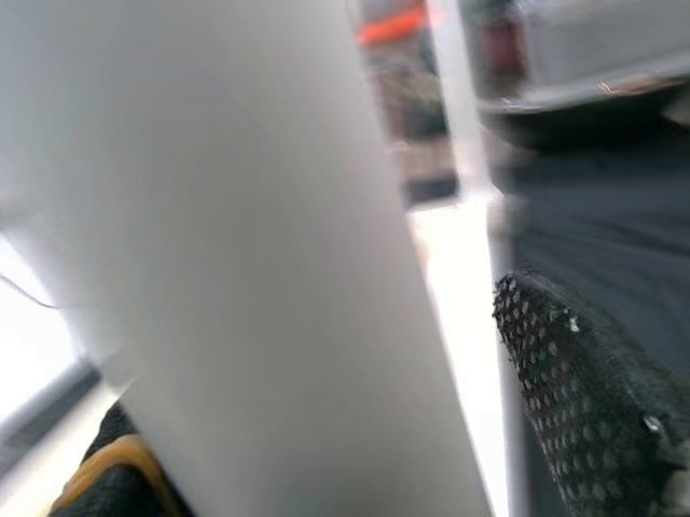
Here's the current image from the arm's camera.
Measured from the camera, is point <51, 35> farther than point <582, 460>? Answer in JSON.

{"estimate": false}

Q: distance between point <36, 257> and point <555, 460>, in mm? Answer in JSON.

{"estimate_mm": 83}

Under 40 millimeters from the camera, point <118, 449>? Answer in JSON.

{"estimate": false}

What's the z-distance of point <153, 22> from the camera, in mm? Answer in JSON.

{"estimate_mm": 46}

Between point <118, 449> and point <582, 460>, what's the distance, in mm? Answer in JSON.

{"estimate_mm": 69}

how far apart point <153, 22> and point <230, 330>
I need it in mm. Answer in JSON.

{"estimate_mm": 36}

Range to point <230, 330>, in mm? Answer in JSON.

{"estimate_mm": 56}

